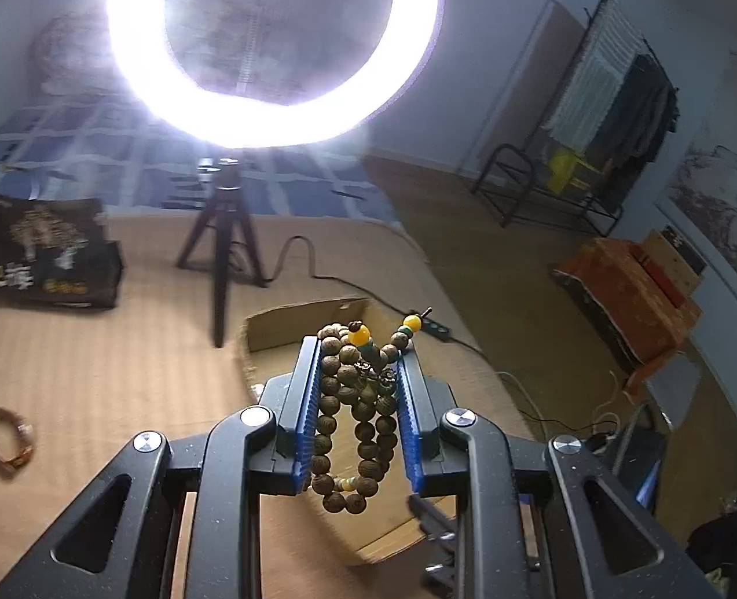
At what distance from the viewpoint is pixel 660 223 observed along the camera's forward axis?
7.372 feet

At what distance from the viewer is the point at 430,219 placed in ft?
5.043

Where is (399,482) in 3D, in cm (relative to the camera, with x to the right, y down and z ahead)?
(3.3, 19.0, 33.3)

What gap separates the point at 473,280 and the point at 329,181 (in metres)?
0.769

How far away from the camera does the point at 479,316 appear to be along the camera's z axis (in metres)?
1.177

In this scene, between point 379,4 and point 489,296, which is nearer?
point 379,4

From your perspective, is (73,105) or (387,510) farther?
(73,105)

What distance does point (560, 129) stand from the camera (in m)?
1.557

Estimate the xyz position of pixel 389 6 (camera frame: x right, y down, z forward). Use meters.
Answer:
(0.018, -0.215, 0.198)

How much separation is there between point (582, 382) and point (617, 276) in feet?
1.779

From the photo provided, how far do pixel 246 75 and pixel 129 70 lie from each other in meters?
0.100

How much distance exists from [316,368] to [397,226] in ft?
2.097

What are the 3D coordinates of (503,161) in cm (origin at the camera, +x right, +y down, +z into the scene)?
(84.1, -83.0, 196.5)

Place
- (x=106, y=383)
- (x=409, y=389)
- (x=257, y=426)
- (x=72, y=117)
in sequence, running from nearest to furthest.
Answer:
1. (x=257, y=426)
2. (x=409, y=389)
3. (x=106, y=383)
4. (x=72, y=117)

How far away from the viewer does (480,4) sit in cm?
126.5

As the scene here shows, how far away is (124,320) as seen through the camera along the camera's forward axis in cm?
33.6

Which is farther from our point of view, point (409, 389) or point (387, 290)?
point (387, 290)

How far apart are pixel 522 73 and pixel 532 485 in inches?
90.13

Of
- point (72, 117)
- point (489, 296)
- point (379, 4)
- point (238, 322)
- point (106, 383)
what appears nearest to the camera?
point (379, 4)

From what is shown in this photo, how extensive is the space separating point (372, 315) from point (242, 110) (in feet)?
0.894

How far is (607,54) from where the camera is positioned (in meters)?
1.239

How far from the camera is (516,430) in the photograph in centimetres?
45.1

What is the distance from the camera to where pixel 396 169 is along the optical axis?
1.809 m
